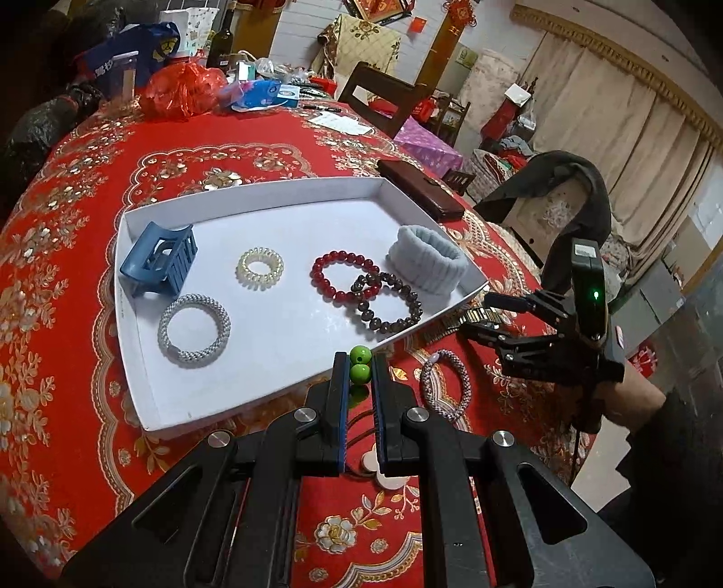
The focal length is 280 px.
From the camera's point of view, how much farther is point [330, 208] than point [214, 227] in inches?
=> 3.1 inches.
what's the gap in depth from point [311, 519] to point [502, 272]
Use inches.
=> 9.9 inches.
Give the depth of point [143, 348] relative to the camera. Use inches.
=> 6.3 inches.
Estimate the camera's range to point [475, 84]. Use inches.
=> 100.3 inches.
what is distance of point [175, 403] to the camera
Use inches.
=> 5.8 inches.
